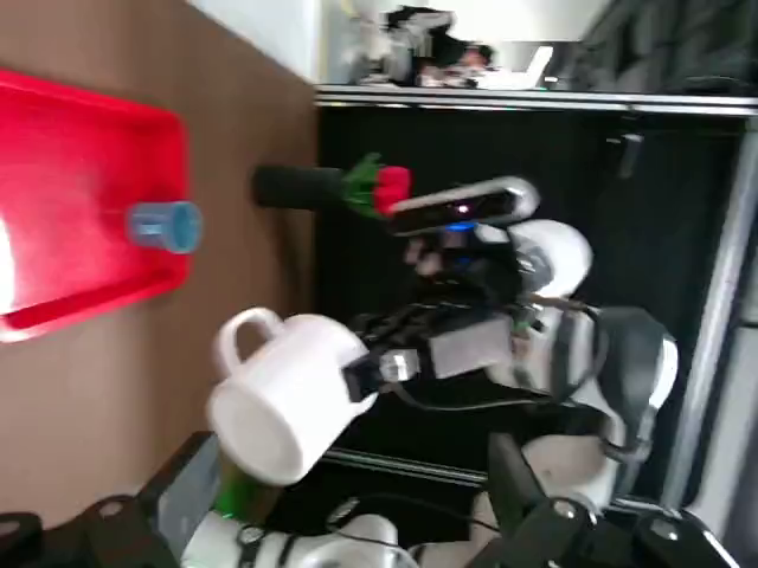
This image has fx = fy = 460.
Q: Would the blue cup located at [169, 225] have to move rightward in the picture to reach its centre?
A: Yes.
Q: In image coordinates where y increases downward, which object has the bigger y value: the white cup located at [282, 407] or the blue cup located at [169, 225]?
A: The white cup.
